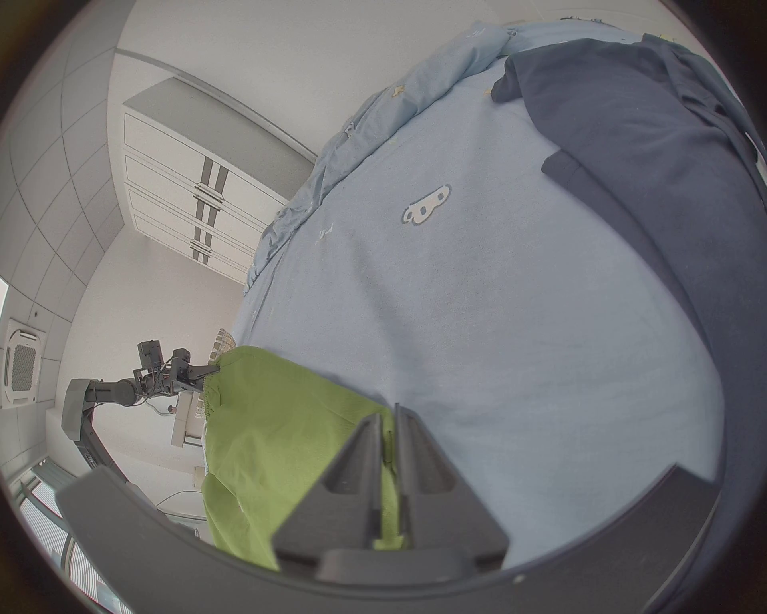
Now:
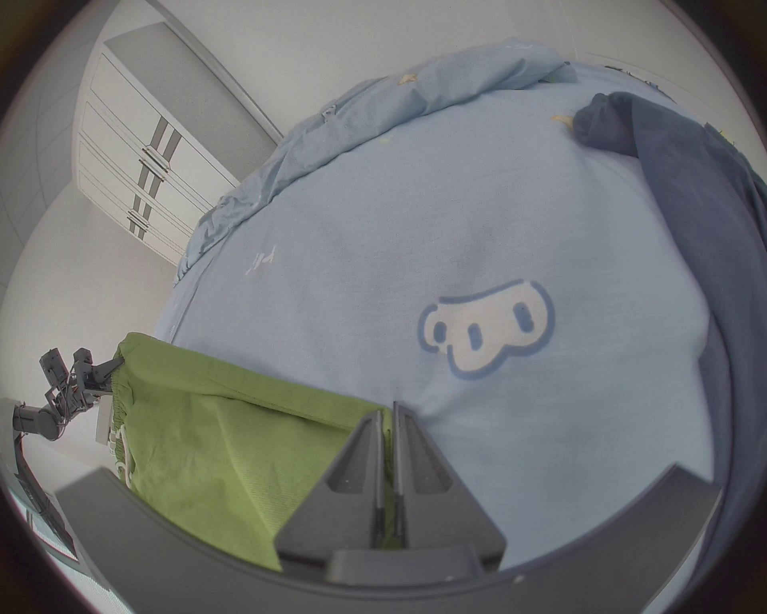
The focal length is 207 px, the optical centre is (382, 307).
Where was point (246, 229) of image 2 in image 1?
[306, 227]
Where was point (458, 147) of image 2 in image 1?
[429, 134]
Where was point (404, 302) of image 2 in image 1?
[397, 212]
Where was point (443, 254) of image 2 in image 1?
[414, 188]
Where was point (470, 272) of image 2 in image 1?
[423, 190]
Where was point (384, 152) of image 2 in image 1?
[391, 150]
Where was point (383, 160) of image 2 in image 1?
[391, 155]
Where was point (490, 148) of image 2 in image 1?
[445, 128]
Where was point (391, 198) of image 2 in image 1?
[394, 174]
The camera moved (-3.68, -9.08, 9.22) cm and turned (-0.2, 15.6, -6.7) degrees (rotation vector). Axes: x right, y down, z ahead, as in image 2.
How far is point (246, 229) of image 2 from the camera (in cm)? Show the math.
Same point in image 1: (306, 227)
Lens distortion: too large to triangulate
Depth ≈ 35.2 cm
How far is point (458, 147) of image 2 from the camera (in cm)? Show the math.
Same point in image 1: (429, 134)
Lens distortion: too large to triangulate
Depth ≈ 14.4 cm
